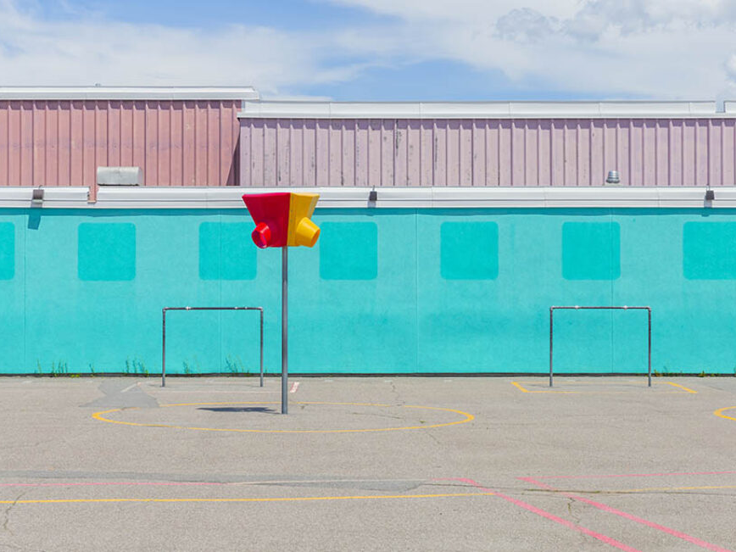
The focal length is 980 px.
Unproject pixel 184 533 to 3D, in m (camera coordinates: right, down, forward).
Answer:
(-1.24, 1.74, 6.63)

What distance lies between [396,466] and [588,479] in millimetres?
1763

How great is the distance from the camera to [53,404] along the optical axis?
45.8ft

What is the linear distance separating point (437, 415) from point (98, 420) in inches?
171

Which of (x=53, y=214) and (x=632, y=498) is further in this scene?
(x=53, y=214)

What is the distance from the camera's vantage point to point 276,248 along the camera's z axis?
18535 mm

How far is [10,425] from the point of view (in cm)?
1184

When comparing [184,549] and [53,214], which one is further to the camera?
[53,214]

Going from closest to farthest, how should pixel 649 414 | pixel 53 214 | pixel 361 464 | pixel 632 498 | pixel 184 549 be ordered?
pixel 184 549 → pixel 632 498 → pixel 361 464 → pixel 649 414 → pixel 53 214

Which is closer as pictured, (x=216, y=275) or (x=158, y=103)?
(x=216, y=275)

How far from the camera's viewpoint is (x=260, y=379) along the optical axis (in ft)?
55.6

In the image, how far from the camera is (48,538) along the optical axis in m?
6.49

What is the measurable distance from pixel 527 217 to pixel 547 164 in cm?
385

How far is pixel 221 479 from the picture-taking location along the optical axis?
858 cm

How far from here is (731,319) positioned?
61.2 ft

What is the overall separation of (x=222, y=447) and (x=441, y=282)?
894cm

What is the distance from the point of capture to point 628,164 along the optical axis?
72.9ft

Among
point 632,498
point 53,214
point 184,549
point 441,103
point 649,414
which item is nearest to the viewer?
point 184,549

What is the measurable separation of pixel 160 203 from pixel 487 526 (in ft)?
42.4

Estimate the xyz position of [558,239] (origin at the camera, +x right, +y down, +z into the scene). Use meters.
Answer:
(3.62, -0.69, 18.65)

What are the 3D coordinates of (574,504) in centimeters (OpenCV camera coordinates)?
(160, 176, 757)

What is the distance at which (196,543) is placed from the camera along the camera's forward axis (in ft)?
21.0

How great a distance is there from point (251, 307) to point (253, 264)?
84cm
